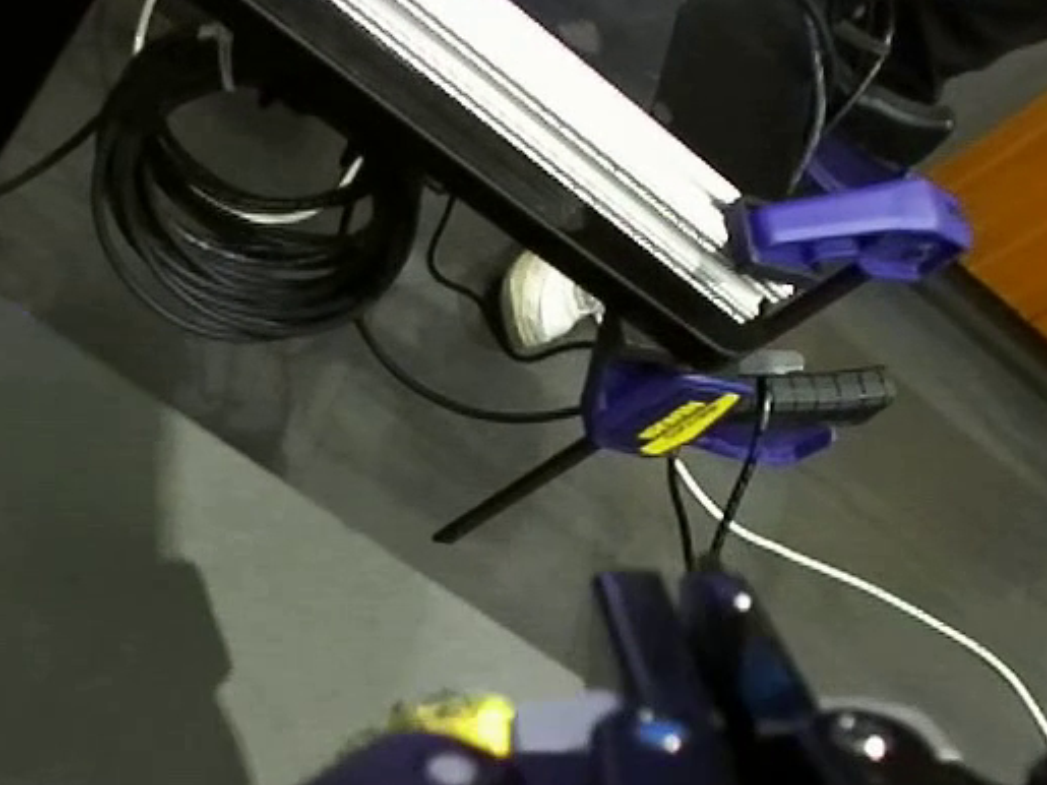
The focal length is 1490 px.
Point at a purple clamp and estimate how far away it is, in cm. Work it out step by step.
Position in the image: (887, 224)
Edge pixels: (740, 257), (965, 220)
Size in pixels = sqrt((965 - 740)**2 + (257 - 220)**2) = 228 px
Actual size ~ 7.5 cm
Distance from the camera = focal length * actual size / size in pixels = 1490 * 7.5 / 228 = 49.0 cm
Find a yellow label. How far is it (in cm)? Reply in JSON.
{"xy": [698, 413], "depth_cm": 60.9}
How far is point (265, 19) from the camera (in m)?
0.478
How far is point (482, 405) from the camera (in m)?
1.615
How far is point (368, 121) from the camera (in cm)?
50.7
